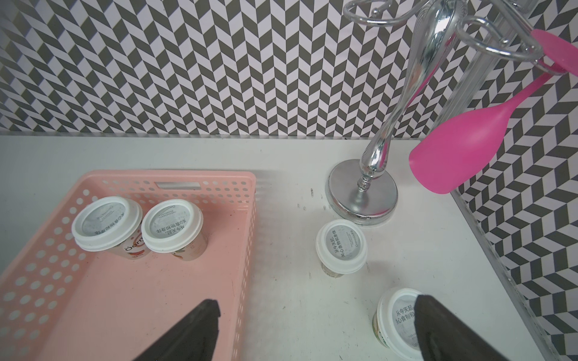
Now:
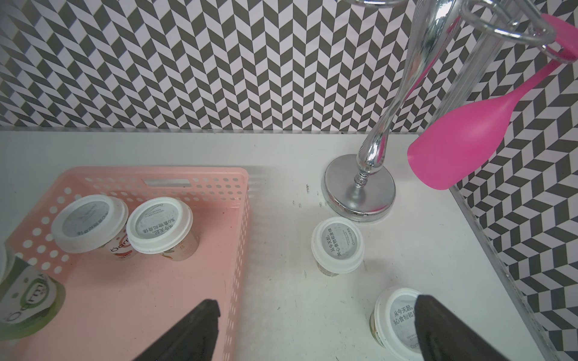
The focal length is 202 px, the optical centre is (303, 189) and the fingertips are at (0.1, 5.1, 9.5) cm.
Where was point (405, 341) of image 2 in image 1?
[407, 339]
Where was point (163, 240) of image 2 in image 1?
[175, 240]
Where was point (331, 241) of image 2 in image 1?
[335, 242]
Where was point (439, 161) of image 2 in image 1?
[440, 166]
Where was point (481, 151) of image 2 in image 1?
[480, 157]
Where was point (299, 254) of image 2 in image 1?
[304, 256]
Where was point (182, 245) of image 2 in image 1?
[192, 245]
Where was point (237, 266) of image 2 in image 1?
[245, 266]
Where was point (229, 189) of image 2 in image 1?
[237, 192]
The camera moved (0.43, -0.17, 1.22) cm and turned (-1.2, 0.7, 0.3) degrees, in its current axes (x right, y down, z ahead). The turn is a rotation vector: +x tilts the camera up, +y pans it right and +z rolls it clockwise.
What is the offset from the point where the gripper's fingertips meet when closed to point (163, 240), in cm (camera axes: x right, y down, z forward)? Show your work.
Same point in image 1: (175, 240)
Lens distortion: small
Corrected for the turn = (175, 240) rotated by (1.2, -0.7, -0.3) degrees = (172, 237)
Parallax in x = 172 - 163 = 9 px, too small to triangulate
Depth by eye ~ 24.8 cm
Right of the camera ~ -17.4 cm
Down from the camera ~ 5.9 cm
From the fingertips = (right, down, depth) - fingertips = (-17.4, 5.9, 24.8) - (0.1, 5.1, 9.5) = (-17.5, 0.8, 15.3) cm
Between the fingers? no
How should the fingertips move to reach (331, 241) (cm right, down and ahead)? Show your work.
Same point in image 1: (335, 242)
Lens distortion: small
Corrected for the turn = (335, 242) rotated by (1.2, -0.7, -0.3) degrees = (333, 237)
Parallax in y = 237 - 241 = -4 px, too small to triangulate
Depth by eye ~ 27.5 cm
Right of the camera ~ 3.8 cm
Down from the camera ~ 6.6 cm
From the fingertips = (right, down, depth) - fingertips = (3.8, 6.6, 27.5) - (0.1, 5.1, 9.5) = (3.7, 1.5, 18.0) cm
Between the fingers? no
